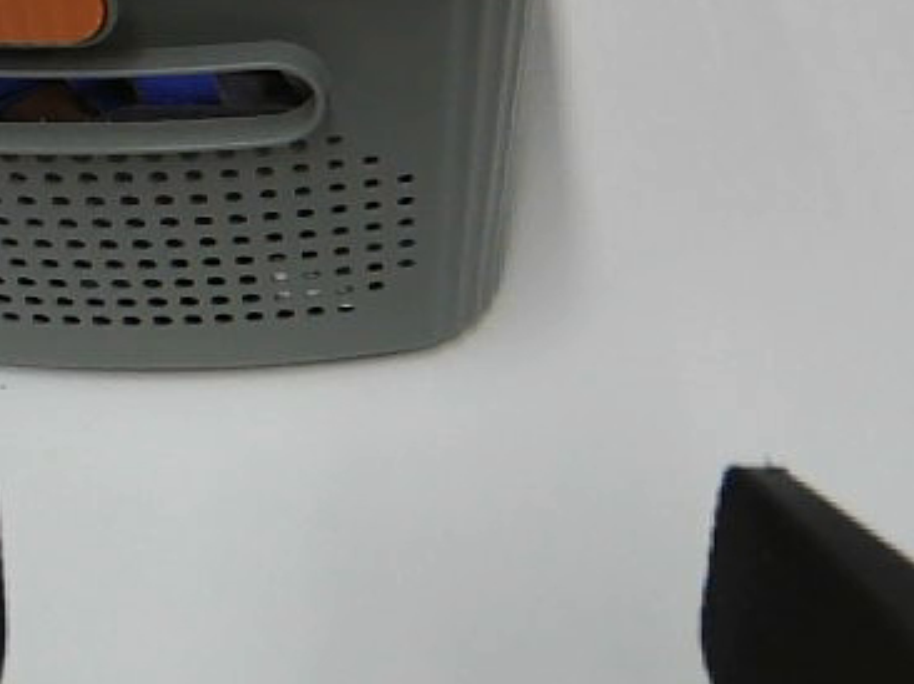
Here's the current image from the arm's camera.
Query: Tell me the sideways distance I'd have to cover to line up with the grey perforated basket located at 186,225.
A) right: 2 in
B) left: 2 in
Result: B
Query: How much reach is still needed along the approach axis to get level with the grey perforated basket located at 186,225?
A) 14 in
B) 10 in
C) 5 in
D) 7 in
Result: B
